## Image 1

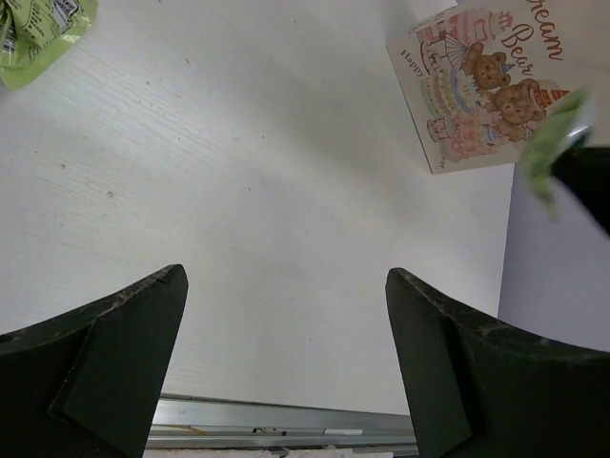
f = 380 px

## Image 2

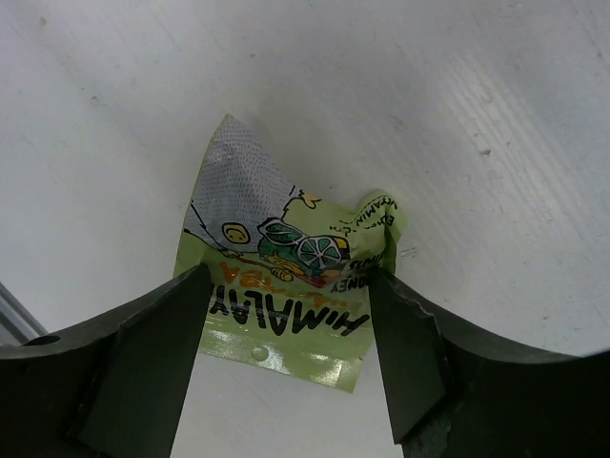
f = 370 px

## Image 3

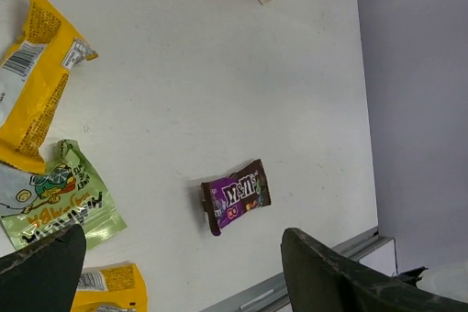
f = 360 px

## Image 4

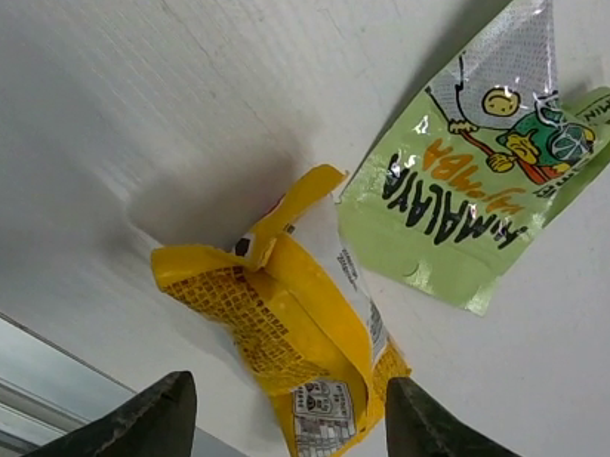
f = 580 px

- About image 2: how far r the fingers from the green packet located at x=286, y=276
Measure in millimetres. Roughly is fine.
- 10 mm
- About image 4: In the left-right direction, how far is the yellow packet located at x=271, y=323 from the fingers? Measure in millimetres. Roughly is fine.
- left 4 mm
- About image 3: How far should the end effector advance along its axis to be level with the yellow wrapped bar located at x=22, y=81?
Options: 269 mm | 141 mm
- 141 mm
